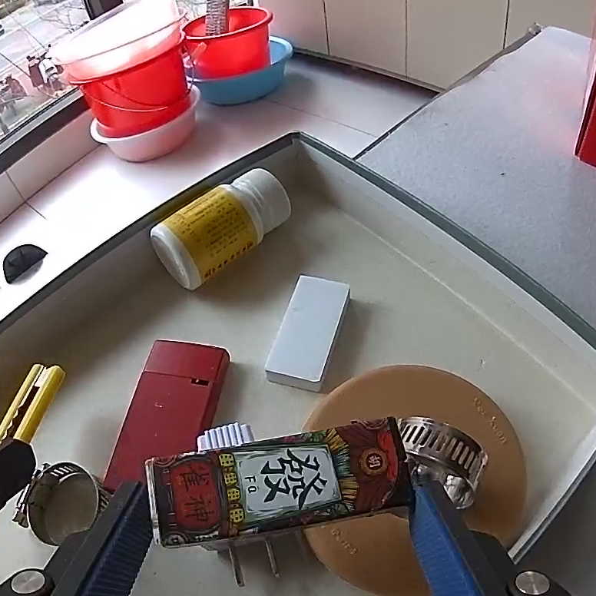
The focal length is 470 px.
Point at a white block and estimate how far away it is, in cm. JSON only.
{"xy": [307, 332], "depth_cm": 19.1}
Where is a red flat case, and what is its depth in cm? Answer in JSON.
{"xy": [172, 408], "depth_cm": 18.0}
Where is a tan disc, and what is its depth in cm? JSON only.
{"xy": [503, 481], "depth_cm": 14.7}
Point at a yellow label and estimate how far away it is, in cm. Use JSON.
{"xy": [218, 240], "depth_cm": 20.3}
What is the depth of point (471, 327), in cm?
19.8
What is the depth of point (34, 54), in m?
1.039
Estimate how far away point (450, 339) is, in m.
0.196
